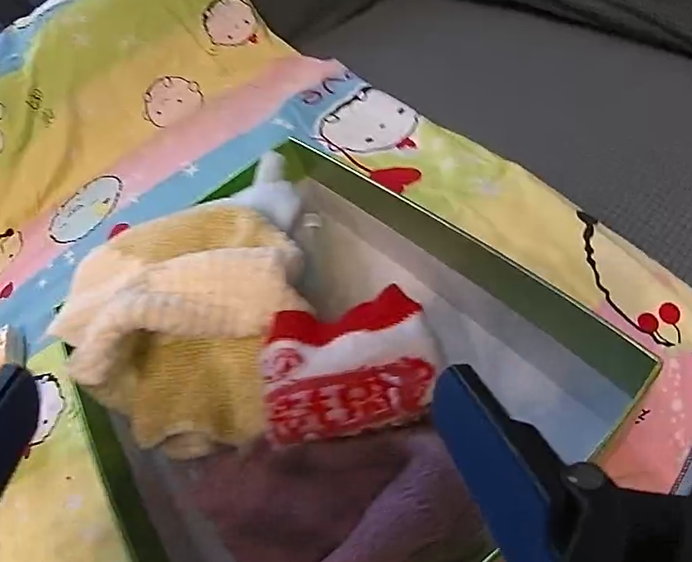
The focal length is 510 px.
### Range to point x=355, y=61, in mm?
551

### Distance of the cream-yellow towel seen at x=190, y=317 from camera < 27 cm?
Yes

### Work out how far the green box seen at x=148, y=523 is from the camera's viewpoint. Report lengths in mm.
202

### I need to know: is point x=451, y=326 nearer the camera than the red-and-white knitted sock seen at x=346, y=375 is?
No

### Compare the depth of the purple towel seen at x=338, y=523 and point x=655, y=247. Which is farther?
point x=655, y=247

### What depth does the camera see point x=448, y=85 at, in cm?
46.0

